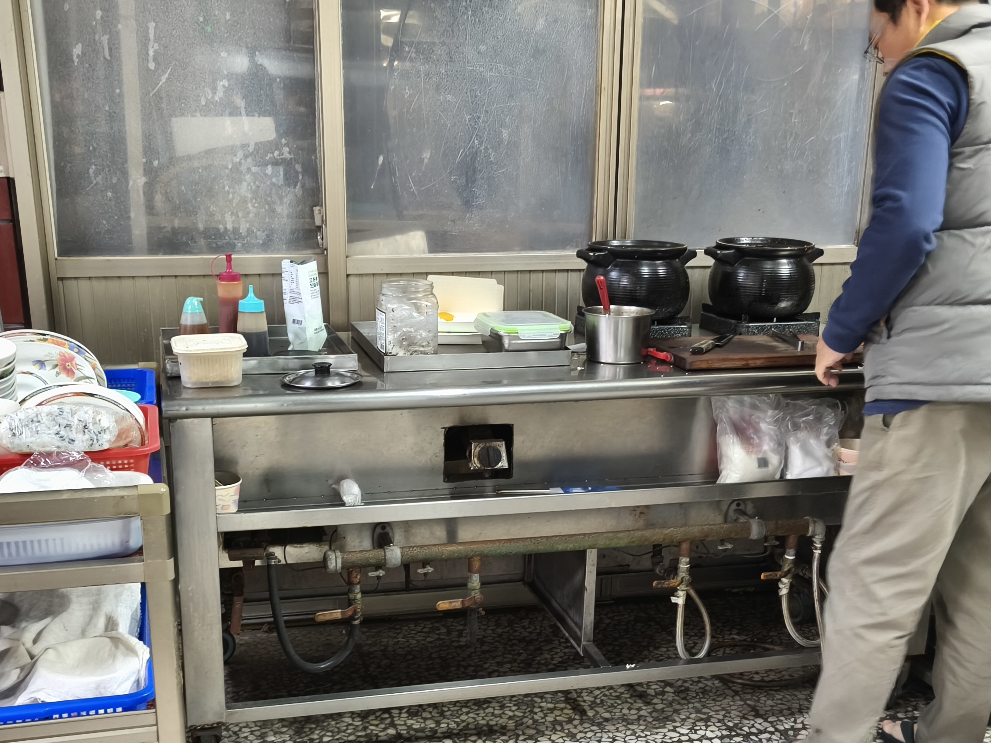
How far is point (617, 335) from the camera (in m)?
2.63
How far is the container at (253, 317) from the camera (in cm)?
259.6
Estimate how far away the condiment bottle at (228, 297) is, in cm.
266.8
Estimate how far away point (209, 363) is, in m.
2.40
